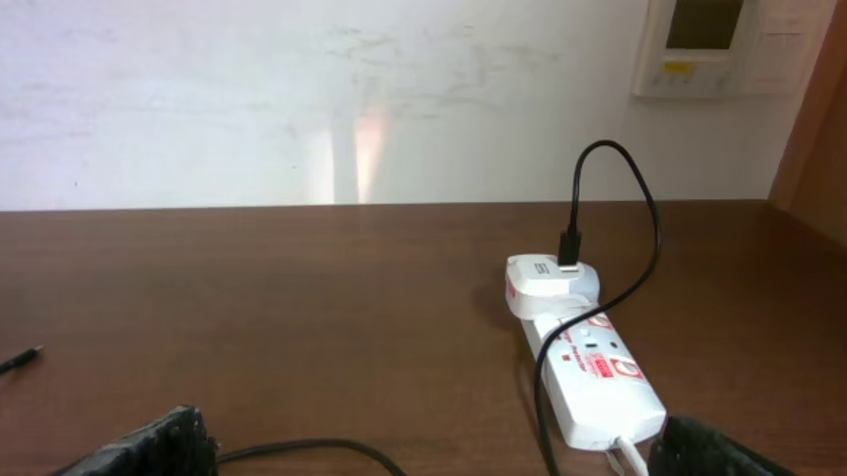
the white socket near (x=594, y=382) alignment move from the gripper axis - 10.2 centimeters right / 12.9 centimeters down
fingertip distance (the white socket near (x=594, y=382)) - 24.2 centimeters
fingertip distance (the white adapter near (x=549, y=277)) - 28.4 centimeters
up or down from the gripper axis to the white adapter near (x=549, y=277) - down
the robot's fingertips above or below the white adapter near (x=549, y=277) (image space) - below
